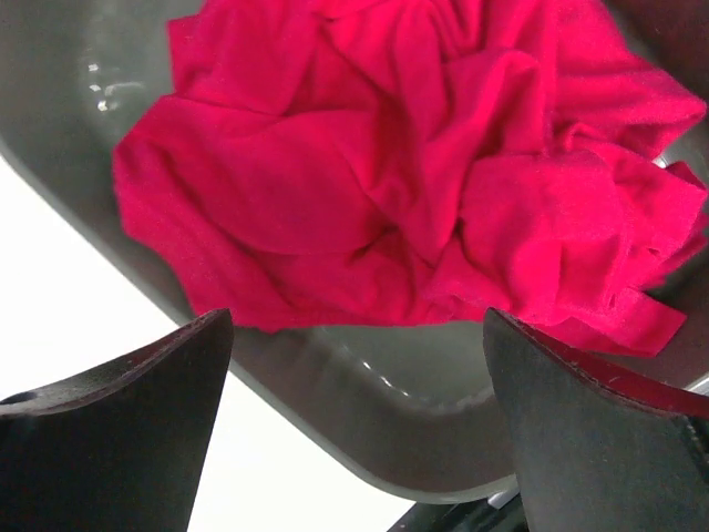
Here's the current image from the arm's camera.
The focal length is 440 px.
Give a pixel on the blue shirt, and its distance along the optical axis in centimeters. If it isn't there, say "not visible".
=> not visible
